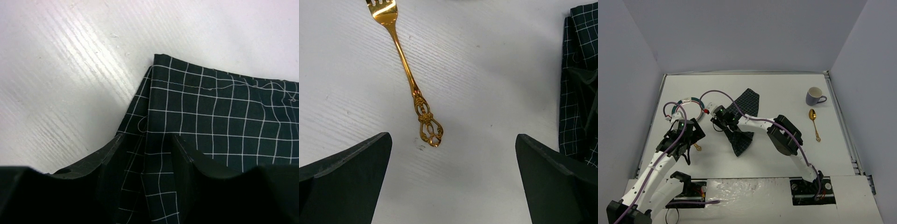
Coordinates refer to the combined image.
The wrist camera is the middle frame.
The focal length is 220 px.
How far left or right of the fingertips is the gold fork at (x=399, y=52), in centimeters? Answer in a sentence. The TCP must translate sideways to align with the gold fork at (x=399, y=52), by 6.0 centimeters to the left.
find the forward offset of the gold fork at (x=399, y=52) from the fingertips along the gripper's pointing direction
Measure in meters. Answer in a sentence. The axial distance from the jaws to the gold fork at (x=399, y=52) is 0.112 meters.
